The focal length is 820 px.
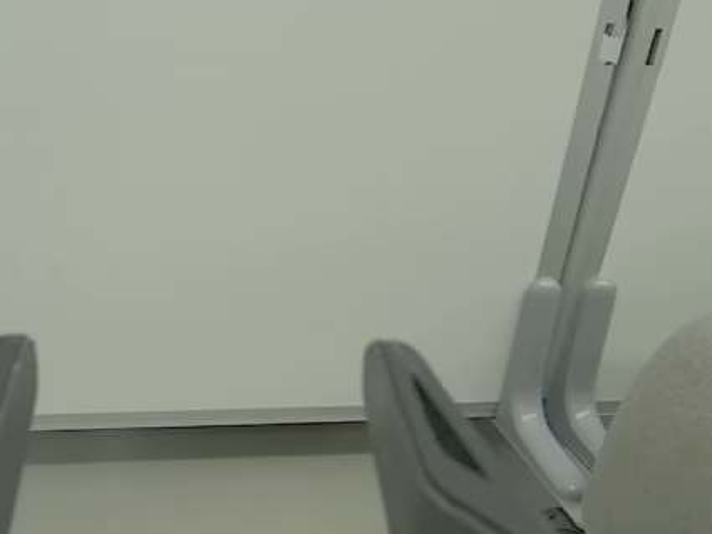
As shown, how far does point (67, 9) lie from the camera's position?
687 mm

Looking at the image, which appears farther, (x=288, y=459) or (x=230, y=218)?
(x=288, y=459)

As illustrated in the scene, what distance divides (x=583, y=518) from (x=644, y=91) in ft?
1.38

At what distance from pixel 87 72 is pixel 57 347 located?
0.28 metres

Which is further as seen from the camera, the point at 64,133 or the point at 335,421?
the point at 335,421

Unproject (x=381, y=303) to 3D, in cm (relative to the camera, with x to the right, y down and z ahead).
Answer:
(2.5, 4.0, 90.1)

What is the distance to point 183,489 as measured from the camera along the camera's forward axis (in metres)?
0.88

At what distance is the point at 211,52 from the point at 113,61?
0.09 metres

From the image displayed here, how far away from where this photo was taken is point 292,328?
2.896 ft

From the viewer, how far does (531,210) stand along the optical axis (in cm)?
91.1

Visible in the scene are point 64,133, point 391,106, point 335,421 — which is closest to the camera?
point 64,133

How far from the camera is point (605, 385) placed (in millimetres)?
1034

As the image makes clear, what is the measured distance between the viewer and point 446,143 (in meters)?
0.85

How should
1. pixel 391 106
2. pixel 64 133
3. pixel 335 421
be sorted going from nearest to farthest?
pixel 64 133, pixel 391 106, pixel 335 421

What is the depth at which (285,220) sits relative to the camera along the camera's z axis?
2.727ft

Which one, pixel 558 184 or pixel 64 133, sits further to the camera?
pixel 558 184

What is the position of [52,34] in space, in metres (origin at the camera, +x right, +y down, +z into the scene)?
(-0.260, -0.204, 0.691)

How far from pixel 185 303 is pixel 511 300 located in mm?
357

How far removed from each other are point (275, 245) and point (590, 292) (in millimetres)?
353

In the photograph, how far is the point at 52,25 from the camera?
0.69 meters

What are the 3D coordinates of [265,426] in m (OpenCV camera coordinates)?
(-0.110, 0.197, 1.015)

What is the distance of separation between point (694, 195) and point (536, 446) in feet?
1.02

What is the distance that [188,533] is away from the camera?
817 millimetres
